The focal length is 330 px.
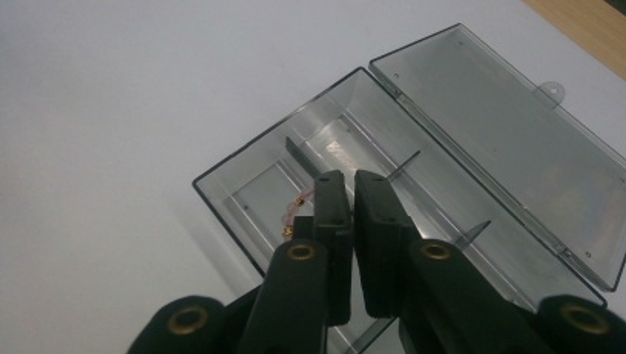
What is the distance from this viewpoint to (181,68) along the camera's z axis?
0.829 feet

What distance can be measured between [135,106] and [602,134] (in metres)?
0.348

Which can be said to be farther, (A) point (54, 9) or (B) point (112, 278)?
(A) point (54, 9)

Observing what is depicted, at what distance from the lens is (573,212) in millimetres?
228

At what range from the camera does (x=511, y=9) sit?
295 millimetres

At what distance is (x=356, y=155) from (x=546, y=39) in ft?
0.677

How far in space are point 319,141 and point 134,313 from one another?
0.511 ft

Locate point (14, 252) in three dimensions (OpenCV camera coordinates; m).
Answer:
(-0.179, 0.045, 0.198)

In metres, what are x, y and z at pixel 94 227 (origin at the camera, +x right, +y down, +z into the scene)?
(-0.136, 0.032, 0.206)

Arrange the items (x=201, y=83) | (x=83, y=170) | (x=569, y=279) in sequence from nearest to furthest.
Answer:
(x=569, y=279) < (x=83, y=170) < (x=201, y=83)

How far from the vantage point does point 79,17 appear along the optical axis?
26.4 cm

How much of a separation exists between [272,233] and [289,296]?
156 millimetres

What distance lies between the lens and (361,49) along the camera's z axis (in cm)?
26.9

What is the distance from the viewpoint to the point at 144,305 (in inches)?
7.58

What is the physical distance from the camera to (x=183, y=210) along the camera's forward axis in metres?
0.214

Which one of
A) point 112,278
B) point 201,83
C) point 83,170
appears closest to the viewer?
point 112,278

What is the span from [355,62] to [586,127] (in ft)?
0.601

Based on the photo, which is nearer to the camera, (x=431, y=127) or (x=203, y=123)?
(x=431, y=127)

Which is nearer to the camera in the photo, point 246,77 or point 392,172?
point 392,172

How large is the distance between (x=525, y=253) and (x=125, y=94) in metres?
0.285

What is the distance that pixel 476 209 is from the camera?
20.3cm

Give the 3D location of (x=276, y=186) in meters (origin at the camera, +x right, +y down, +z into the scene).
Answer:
(-0.024, 0.006, 0.222)

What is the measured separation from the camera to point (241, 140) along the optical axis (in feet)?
0.769
